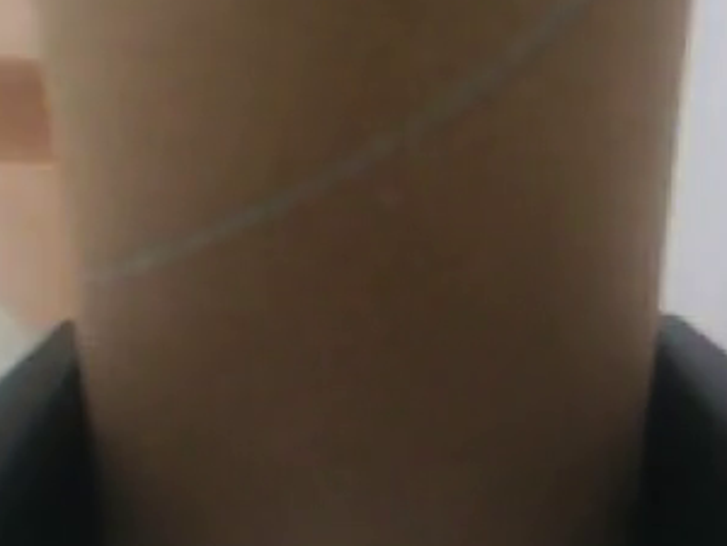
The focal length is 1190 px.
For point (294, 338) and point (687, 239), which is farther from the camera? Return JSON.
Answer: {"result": "point (687, 239)"}
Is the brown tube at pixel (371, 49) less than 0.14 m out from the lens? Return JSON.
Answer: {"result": true}
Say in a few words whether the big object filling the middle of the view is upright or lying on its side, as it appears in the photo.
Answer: Upright in the view
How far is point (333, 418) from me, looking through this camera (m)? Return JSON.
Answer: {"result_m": 0.091}
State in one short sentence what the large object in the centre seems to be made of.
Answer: It seems to be made of brown cardboard.
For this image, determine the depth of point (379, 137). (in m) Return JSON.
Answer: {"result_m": 0.080}
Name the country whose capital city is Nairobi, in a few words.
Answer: Kenya
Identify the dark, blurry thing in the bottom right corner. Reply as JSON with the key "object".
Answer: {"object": "gripper finger"}
